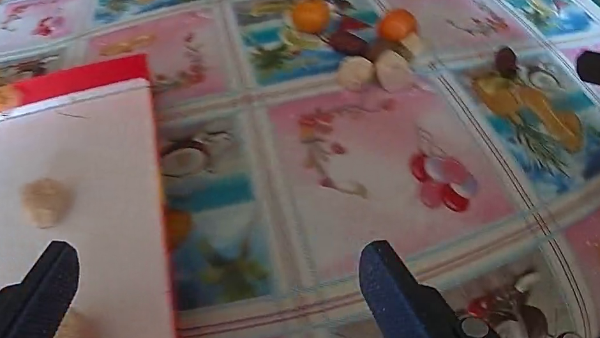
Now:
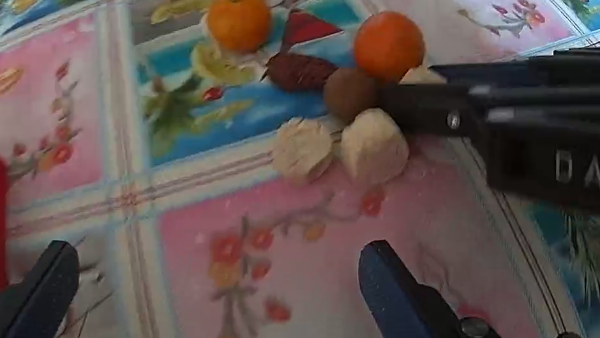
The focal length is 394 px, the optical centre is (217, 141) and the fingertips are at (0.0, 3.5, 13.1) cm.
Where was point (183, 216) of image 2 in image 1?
[281, 107]
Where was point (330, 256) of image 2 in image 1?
[367, 127]
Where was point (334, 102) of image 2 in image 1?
[367, 54]
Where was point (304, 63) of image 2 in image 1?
[350, 40]
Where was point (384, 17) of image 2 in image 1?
[396, 11]
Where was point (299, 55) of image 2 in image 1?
[346, 36]
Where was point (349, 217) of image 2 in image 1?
[376, 110]
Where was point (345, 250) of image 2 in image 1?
[374, 124]
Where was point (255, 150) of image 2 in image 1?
[322, 78]
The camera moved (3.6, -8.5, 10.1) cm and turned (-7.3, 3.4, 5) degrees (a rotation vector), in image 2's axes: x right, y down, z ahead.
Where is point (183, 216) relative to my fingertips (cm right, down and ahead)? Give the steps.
In image 1: (281, 107)
Lens distortion: small
Corrected for the turn = (281, 107) rotated by (7.3, -3.4, -5) degrees = (253, 52)
Disparity in y = 52 − 216 = -164 px
Pixels from centre = 52 − 141 = -89 px
Depth = (focal length × move down − pixels from centre × move ahead) ÷ disparity = (394 × (-8.5) − (-89) × 10.1) ÷ (-164) = (-3349 − (-898.9)) ÷ (-164) = -2450.1 ÷ (-164) = 14.9 cm
Right of the camera = (x − centre x) × depth ÷ focal length = (183 − 217) × 14.9 ÷ 394 = -1.3 cm
Down from the camera = (y − centre y) × depth ÷ focal length = (216 − 141) × 14.9 ÷ 394 = 2.8 cm
From the fingertips = (right, down, depth) − fingertips = (-1.3, 2.8, 14.9) − (0.0, 3.5, 13.1) = (-1.3, -0.7, 1.8) cm
Between the fingers? no
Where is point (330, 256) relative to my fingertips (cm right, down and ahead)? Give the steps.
In image 1: (367, 127)
Lens distortion: small
Corrected for the turn = (367, 127) rotated by (7.3, -3.4, -5) degrees = (339, 65)
Disparity in y = 65 − 256 = -191 px
Pixels from centre = 65 − 141 = -76 px
Depth = (focal length × move down − pixels from centre × move ahead) ÷ disparity = (394 × (-8.5) − (-76) × 10.1) ÷ (-191) = (-3349 − (-767.6)) ÷ (-191) = -2581.4 ÷ (-191) = 13.5 cm
Right of the camera ≈ 4.1 cm
Down from the camera ≈ 4.2 cm
From the fingertips = (right, down, depth) − fingertips = (4.1, 4.2, 13.5) − (0.0, 3.5, 13.1) = (4.1, 0.7, 0.4) cm
Between the fingers? maybe
